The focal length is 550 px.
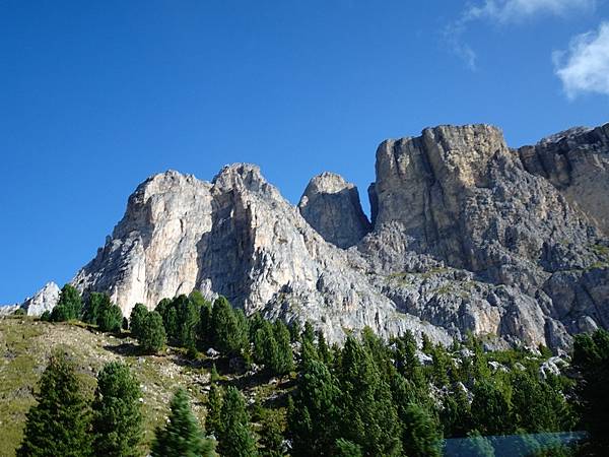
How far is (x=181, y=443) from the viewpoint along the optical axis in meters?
36.8

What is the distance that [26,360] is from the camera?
7544cm

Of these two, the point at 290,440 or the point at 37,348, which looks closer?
the point at 290,440

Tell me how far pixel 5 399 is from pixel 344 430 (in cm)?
3908

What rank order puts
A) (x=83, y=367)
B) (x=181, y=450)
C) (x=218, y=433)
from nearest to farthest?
(x=181, y=450) → (x=218, y=433) → (x=83, y=367)

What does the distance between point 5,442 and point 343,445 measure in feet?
107

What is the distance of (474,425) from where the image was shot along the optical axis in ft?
261

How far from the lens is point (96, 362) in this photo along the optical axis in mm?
79688

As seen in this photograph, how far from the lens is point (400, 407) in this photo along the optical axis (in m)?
77.0

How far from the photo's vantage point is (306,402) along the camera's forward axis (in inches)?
2606

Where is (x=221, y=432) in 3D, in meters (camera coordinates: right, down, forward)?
(-8.72, 21.46, 58.28)

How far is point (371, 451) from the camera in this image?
5619 centimetres

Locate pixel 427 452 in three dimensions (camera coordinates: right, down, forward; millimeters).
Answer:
(12642, 22943, 56656)

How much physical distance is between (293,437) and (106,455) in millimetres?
22468

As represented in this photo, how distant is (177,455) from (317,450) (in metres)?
27.8

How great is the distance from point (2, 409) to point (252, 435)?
90.9 ft

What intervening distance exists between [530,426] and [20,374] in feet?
225

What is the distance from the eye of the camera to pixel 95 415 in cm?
4884

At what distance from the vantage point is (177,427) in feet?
124

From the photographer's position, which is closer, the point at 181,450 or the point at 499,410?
the point at 181,450

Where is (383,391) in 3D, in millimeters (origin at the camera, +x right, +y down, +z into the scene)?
(9643, 19970, 67750)

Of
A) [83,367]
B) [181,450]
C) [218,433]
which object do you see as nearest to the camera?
[181,450]

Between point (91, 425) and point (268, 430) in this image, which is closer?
point (91, 425)
